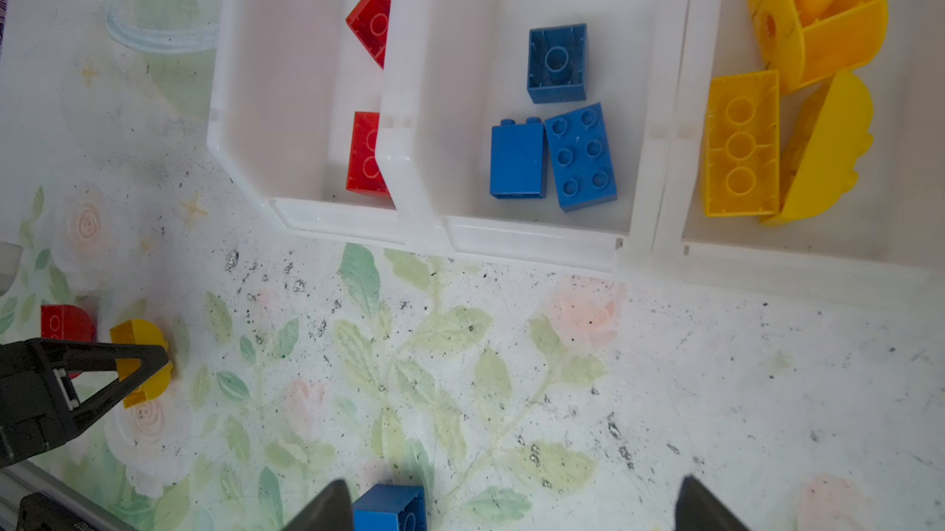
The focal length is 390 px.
the blue lego brick at [556, 45] distance from fingertips - 214 mm
the square blue plastic brick at [390, 510] side-to-side offset from the jaws - left: 77 mm
the square blue plastic brick at [390, 510] z distance from camera - 240 mm
Vertical direction from the tool axis to the square blue plastic brick at [390, 510] in wrist view - down
